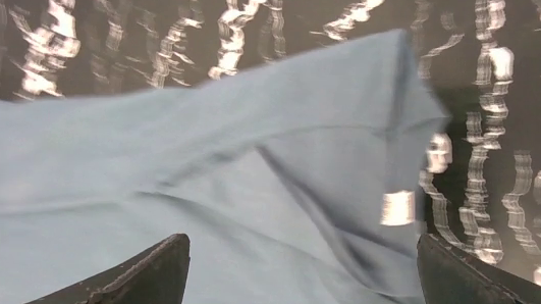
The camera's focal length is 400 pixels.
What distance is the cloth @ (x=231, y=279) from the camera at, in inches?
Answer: roughly 14 in
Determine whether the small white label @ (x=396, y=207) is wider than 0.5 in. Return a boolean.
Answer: true
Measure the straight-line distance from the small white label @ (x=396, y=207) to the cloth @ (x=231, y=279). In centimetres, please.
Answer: roughly 16 cm
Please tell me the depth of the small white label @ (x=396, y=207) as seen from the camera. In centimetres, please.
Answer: roughly 33 cm
